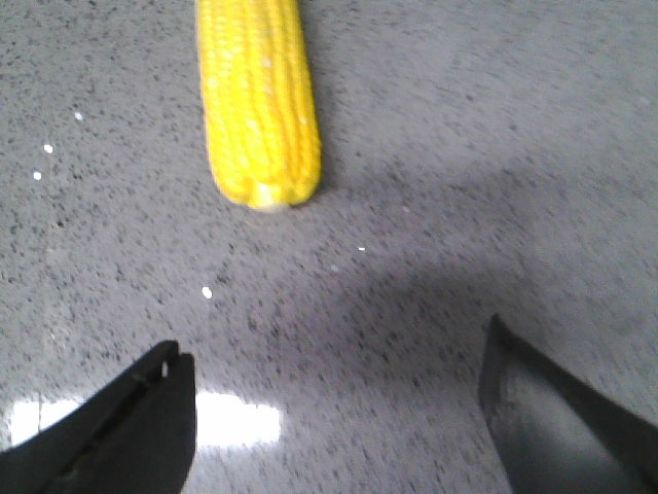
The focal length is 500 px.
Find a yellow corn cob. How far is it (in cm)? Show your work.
Position in the image: (261, 128)
Opposite edges: (205, 107), (311, 96)
Size in pixels = sqrt((311 - 205)**2 + (107 - 96)**2) = 107 px
True size ~ 4.8 cm
Depth = focal length * true size / size in pixels = 500 * 4.8 / 107 = 22.4 cm
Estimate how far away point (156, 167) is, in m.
0.259
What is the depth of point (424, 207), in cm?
26.1
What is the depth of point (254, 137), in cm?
21.3
